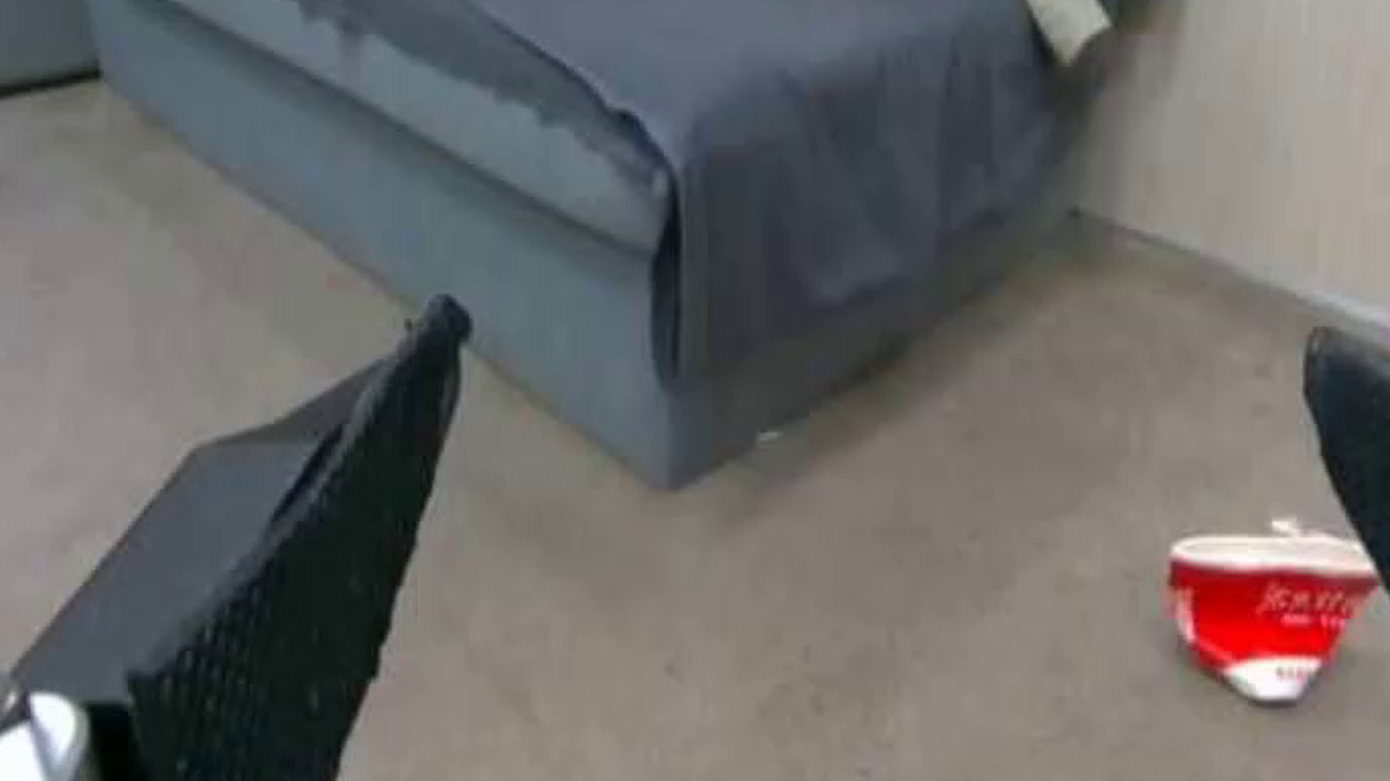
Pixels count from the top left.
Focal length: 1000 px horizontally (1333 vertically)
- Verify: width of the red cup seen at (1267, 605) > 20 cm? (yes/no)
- no
